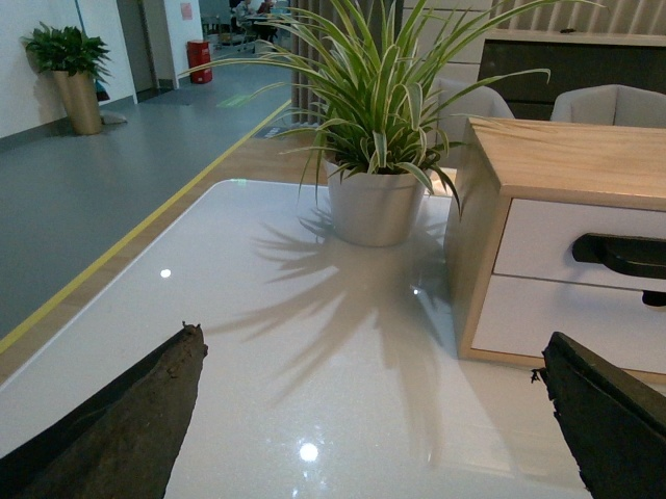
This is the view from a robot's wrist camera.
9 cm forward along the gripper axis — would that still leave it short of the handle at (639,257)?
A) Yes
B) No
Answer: A
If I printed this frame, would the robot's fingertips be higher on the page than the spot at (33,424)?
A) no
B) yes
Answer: B
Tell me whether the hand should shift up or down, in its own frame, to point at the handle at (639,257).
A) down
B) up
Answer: A
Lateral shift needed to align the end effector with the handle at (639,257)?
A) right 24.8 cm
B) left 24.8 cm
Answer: A
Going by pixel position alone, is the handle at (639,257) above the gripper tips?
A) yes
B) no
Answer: A
